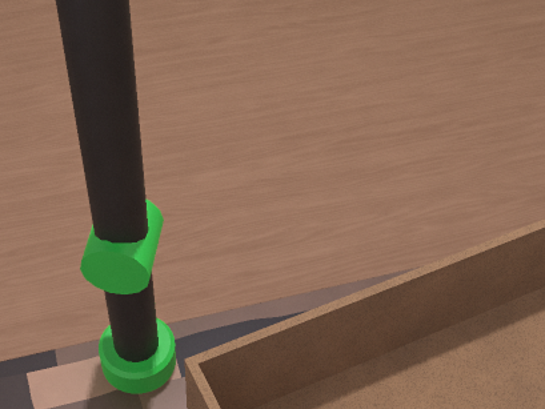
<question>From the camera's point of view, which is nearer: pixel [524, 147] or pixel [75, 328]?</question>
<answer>pixel [75, 328]</answer>
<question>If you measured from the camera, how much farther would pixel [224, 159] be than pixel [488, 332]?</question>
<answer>about 140 cm</answer>
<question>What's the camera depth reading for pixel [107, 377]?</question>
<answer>about 72 cm</answer>
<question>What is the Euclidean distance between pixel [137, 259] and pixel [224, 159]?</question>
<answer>about 162 cm</answer>
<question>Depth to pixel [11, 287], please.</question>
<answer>about 186 cm</answer>
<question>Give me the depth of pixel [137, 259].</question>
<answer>about 58 cm</answer>
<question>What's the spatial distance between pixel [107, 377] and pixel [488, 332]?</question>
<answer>about 37 cm</answer>
